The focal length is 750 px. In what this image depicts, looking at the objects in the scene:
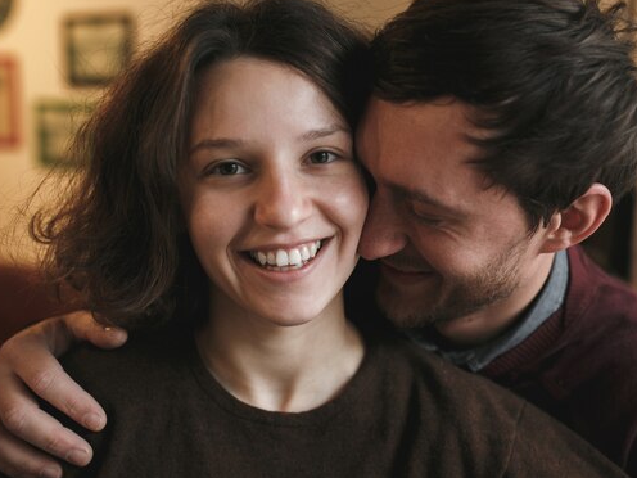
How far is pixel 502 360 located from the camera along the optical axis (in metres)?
1.30

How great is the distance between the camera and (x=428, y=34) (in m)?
1.11

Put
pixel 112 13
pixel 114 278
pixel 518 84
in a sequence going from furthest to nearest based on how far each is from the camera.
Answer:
pixel 112 13, pixel 114 278, pixel 518 84

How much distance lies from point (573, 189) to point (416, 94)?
0.31 meters

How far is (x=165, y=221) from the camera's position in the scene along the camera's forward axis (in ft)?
3.84

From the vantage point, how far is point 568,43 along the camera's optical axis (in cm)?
108

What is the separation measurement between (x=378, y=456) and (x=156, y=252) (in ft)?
1.55

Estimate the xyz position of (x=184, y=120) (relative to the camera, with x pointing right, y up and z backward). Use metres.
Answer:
(-0.20, 0.17, -1.10)

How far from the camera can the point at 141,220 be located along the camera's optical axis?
1.23 meters

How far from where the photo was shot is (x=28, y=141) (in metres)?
4.08

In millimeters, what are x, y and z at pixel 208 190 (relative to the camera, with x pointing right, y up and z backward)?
(-160, 70, -1095)

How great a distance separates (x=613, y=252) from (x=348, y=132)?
0.95 metres

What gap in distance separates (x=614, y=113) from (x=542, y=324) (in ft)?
1.26

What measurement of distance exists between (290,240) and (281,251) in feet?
0.08

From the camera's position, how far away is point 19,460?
1.13 m

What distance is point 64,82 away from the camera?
3725mm

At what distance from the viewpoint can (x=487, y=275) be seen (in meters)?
1.24

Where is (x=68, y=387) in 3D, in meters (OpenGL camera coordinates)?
(-0.38, -0.23, -1.16)

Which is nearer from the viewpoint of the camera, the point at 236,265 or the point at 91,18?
the point at 236,265

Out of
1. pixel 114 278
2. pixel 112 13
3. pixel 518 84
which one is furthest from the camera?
pixel 112 13

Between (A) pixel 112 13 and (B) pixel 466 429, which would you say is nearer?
(B) pixel 466 429

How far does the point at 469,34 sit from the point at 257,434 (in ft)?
2.23

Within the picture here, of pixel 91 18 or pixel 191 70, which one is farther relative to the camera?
pixel 91 18
